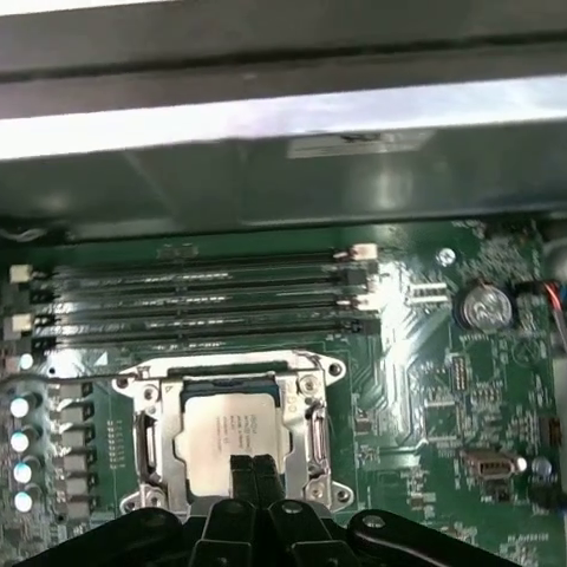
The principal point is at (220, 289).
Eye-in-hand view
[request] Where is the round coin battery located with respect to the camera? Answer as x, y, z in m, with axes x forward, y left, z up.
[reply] [0.200, -0.114, -0.008]
